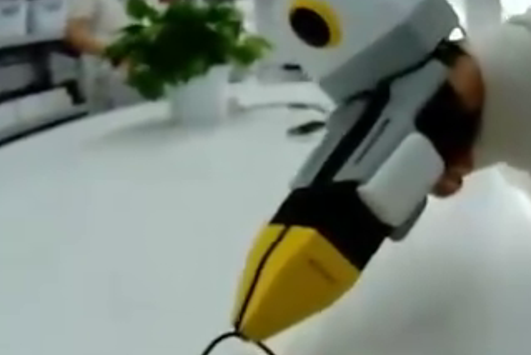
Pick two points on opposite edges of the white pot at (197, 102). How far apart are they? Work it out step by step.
Real size ≈ 13.1 cm
Opposite edges: (168, 95), (227, 95)
Size in the image = 227 − 168 = 59 px
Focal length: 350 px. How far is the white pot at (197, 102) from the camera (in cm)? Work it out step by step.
Depth = focal length × real size / size in the image = 350 × 13.1 / 59 = 77.7 cm
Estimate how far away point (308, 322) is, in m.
0.19
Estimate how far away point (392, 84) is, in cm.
14.4
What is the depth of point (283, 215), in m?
0.16
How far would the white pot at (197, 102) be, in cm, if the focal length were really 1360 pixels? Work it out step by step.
Depth = focal length × real size / size in the image = 1360 × 13.1 / 59 = 302.0 cm
